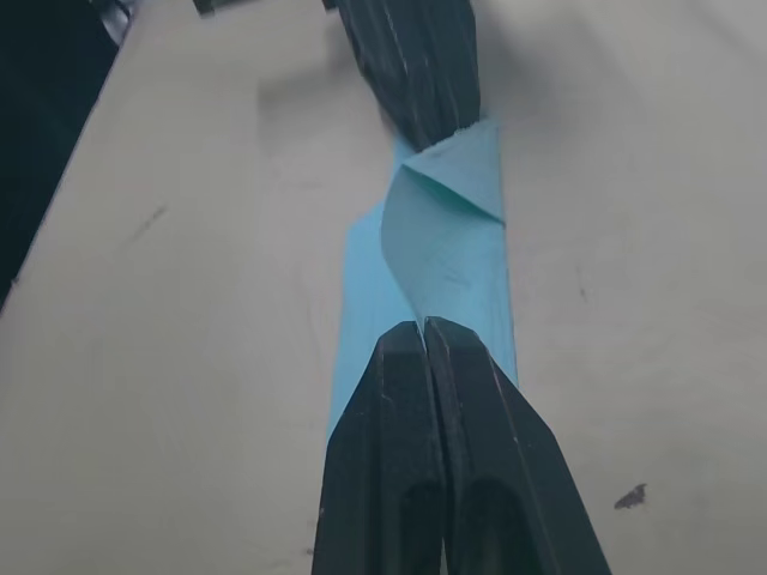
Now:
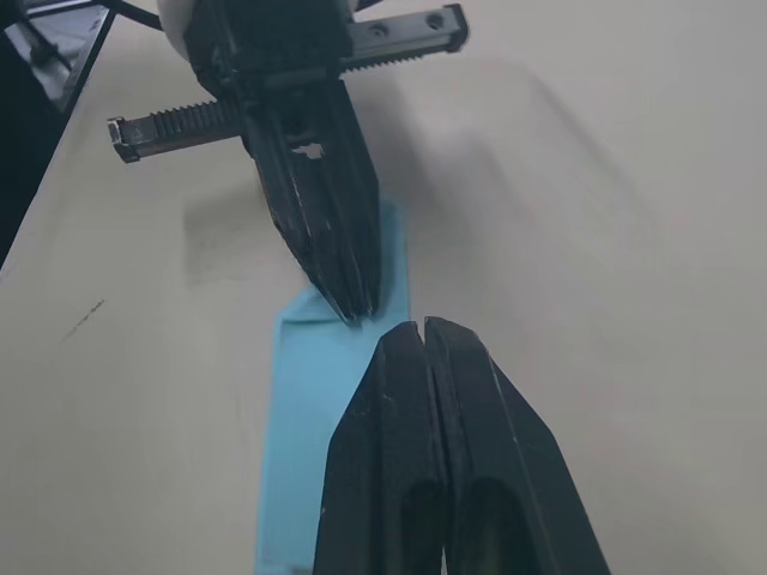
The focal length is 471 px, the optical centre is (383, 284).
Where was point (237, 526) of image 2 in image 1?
[298, 459]
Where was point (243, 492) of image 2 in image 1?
[305, 424]
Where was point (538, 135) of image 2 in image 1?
[647, 48]
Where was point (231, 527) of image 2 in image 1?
[292, 459]
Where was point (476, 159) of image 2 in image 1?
[571, 75]
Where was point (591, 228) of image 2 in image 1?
[713, 152]
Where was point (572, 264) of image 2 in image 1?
[689, 192]
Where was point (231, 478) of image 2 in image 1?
[292, 408]
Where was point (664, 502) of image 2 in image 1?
out of view
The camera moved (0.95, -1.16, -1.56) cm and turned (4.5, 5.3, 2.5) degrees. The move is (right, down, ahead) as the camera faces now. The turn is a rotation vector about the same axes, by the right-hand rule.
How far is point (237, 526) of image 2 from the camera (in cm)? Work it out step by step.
Match in image 1: (298, 459)
Lens distortion: small
With the camera's turn undone = (298, 459) rotated by (-4.5, -5.3, -2.5) degrees = (257, 512)
Shift in x = 257 − 237 = 20 px
Pixels from centre = 257 − 383 = -126 px
Depth = (focal length × move right − pixels from centre × move ahead) / shift = (471 × 0.95 − (-126) × (-1.56)) / 20 = (447.45 − 196.56) / 20 = 250.89 / 20 = 12.5 cm
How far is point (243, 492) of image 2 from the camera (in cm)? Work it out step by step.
Match in image 1: (305, 424)
Lens distortion: small
With the camera's turn undone = (305, 424) rotated by (-4.5, -5.3, -2.5) degrees = (264, 473)
Shift in x = 264 − 243 = 21 px
Pixels from centre = 264 − 383 = -119 px
Depth = (focal length × move right − pixels from centre × move ahead) / shift = (471 × 0.95 − (-119) × (-1.56)) / 21 = (447.45 − 185.64) / 21 = 261.81 / 21 = 12.5 cm
